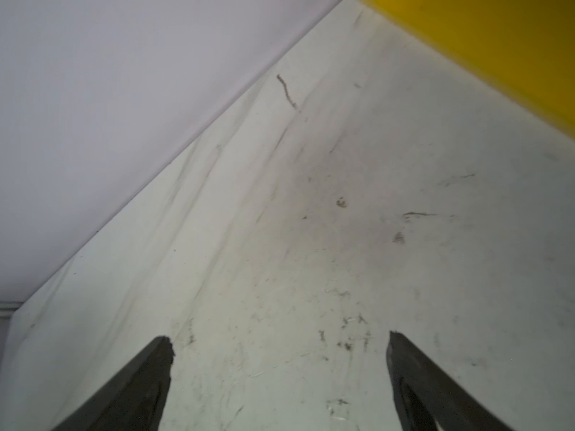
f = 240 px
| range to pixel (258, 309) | 23.8cm |
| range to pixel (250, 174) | 29.4cm |
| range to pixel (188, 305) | 28.6cm |
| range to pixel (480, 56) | 19.6cm |
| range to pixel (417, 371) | 7.6cm |
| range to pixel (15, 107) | 28.8cm |
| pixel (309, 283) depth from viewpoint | 22.0cm |
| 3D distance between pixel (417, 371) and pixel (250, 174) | 25.1cm |
